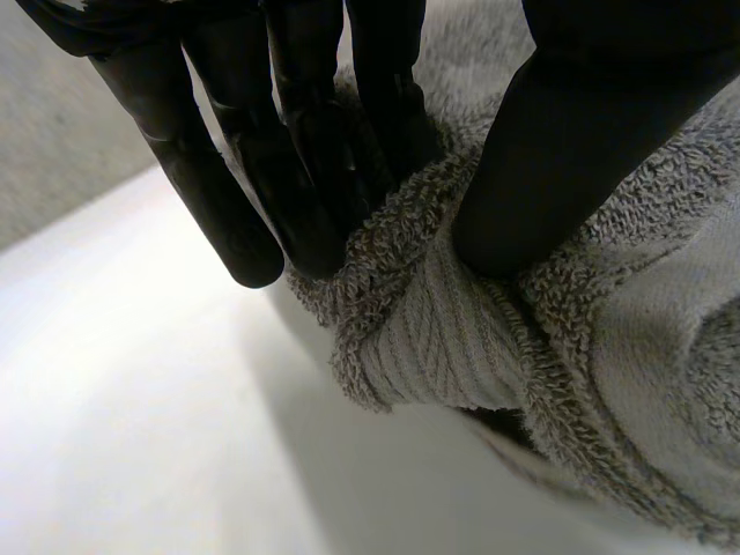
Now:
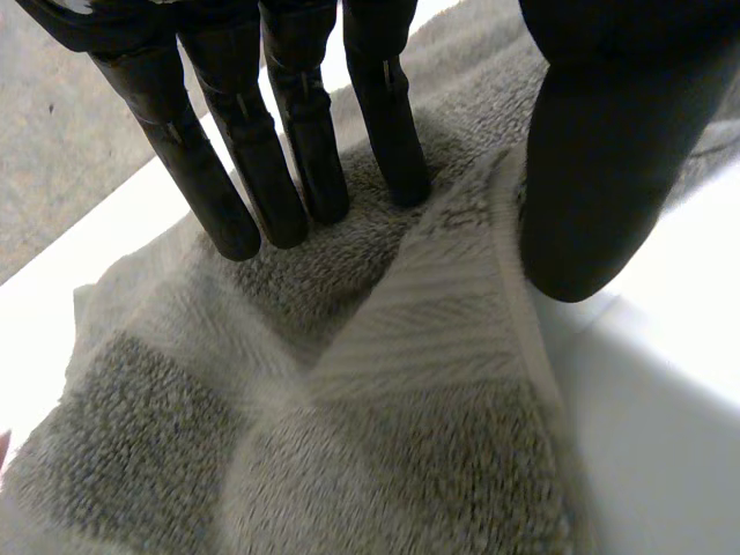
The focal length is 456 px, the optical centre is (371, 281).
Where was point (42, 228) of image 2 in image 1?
[32, 217]
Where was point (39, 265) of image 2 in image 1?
[21, 250]
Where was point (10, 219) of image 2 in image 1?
[4, 206]
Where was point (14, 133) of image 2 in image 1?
[22, 135]
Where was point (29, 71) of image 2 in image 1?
[46, 87]
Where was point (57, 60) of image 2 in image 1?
[72, 82]
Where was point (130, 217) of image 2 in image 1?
[108, 223]
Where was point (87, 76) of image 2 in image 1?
[95, 98]
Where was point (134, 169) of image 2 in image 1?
[122, 180]
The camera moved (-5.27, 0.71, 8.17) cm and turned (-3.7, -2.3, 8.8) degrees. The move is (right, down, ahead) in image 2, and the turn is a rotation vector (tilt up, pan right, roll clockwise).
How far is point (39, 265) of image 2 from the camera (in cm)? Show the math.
Match in image 1: (21, 250)
Lens distortion: small
Without the rotation = (21, 250) rotated by (3.7, 2.3, -8.8) degrees = (46, 273)
Shift in y = 273 − 265 = 8 px, too small to triangulate
Depth by eye ≈ 48.9 cm
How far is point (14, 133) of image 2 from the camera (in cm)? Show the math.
Match in image 1: (22, 135)
Lens distortion: small
Without the rotation = (22, 135) rotated by (3.7, 2.3, -8.8) degrees = (24, 161)
Shift in y = 161 − 133 = 28 px
Pixels from centre = 161 − 281 = -120 px
Depth = (focal length × move down − pixels from centre × move ahead) / shift = (456 × 0.71 − (-120) × 8.17) / 28 = (323.76 − (-980.4)) / 28 = 1304.16 / 28 = 46.6 cm
